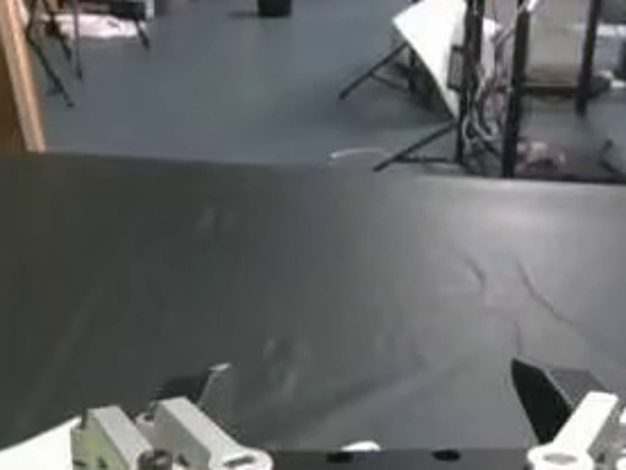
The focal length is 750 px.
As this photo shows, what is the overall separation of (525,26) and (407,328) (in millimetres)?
1824

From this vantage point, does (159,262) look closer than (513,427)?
No

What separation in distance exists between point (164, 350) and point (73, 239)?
151 millimetres

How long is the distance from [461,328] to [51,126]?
298.6 cm

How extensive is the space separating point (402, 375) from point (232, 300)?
11.8 cm

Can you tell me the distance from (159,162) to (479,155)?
2097 millimetres

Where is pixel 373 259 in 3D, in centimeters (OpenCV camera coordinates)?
(3.9, 1.6, 48.7)

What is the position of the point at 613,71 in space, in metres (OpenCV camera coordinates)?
(1.500, -0.814, 3.636)

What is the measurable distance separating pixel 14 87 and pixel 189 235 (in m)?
0.736

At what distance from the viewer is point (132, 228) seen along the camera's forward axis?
0.530m

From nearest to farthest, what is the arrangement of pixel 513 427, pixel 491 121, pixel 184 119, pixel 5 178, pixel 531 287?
pixel 513 427 < pixel 531 287 < pixel 5 178 < pixel 491 121 < pixel 184 119

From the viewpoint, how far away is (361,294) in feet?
1.483

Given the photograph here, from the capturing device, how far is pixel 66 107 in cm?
333.2

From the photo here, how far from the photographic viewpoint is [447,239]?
0.511 meters

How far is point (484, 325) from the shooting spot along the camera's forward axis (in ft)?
1.385

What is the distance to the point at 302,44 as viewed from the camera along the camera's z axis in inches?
170.50

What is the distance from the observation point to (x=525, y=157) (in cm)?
269.1

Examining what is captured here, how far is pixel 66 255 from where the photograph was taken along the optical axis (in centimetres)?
49.9

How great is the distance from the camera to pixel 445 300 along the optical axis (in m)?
0.446

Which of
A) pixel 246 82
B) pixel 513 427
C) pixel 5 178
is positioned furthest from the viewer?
pixel 246 82

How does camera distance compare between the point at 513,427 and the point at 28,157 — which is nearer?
the point at 513,427

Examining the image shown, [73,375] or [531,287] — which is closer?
[73,375]

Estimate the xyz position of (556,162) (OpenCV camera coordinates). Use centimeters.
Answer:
(88.7, -26.4, 267.6)
